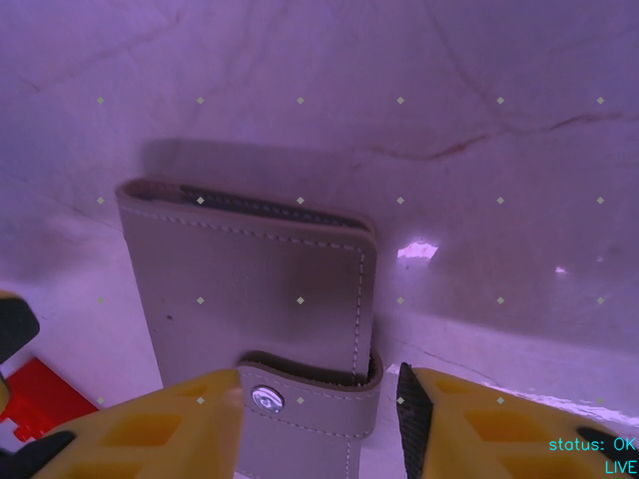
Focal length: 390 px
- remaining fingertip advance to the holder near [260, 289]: 0.6 inches.
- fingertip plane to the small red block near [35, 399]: 2.9 inches.
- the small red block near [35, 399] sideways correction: Left by 5.7 inches.
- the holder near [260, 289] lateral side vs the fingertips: Left.
